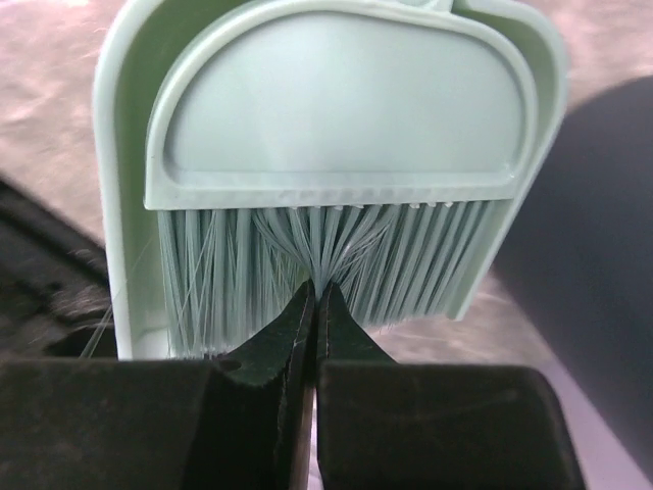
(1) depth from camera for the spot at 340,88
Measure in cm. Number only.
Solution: 11.0
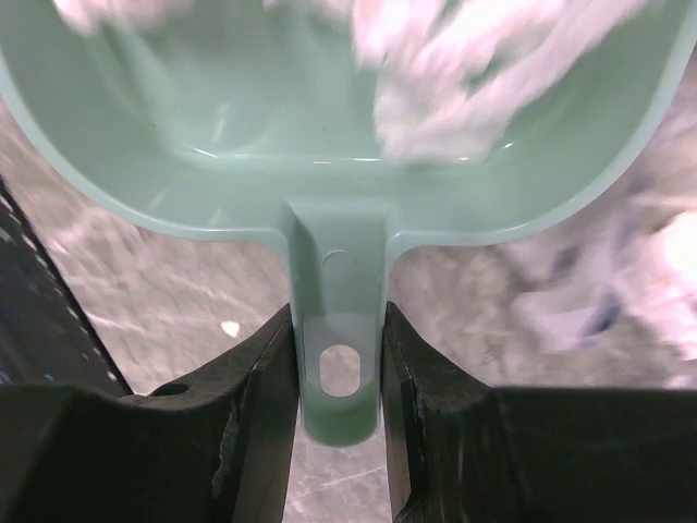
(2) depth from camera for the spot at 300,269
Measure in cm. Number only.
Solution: 11.4
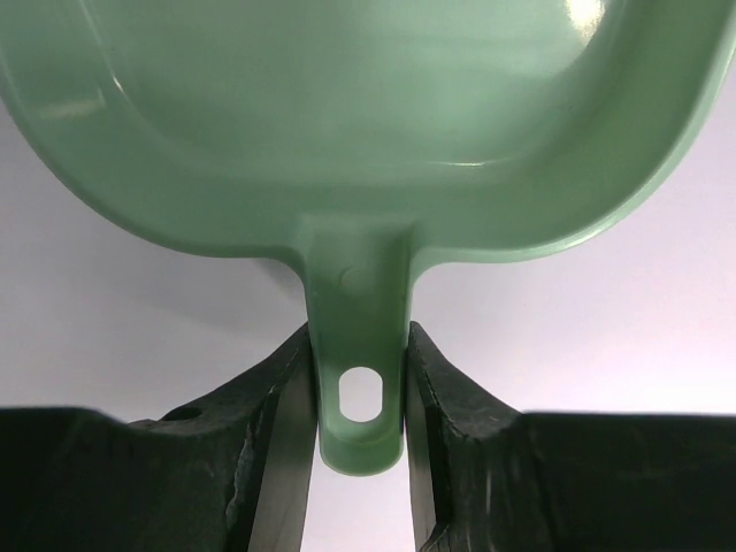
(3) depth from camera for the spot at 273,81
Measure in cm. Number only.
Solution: 11.9
